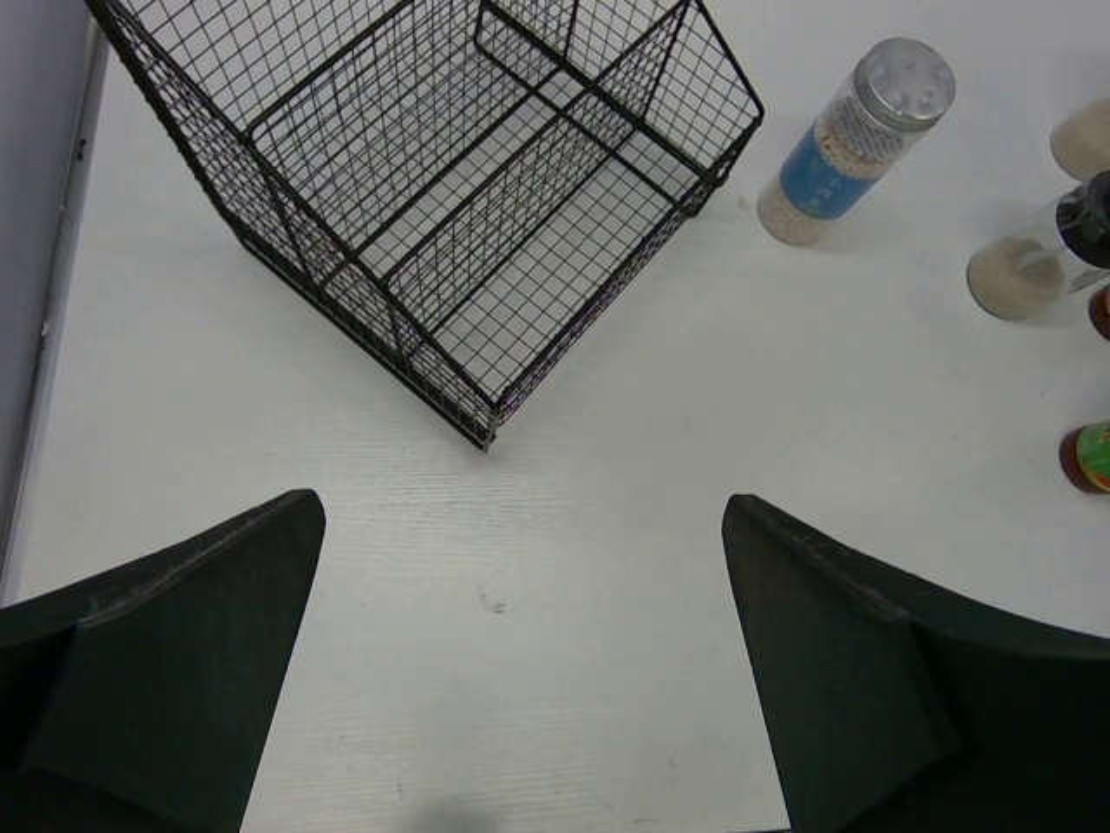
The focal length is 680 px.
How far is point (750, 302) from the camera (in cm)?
50.4
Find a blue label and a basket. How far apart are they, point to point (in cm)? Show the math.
Blue label: pixel (816, 186), depth ≈ 45.4 cm
Basket: pixel (457, 172), depth ≈ 49.7 cm
Gap across the image ≈ 24.9 cm
Depth gap = 49.7 − 45.4 = 4.3 cm
Straight-line distance = √(gap across the image² + depth gap²) = √(24.9² + 4.3²) = 25.3 cm
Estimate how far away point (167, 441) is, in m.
0.428
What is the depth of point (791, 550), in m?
0.109
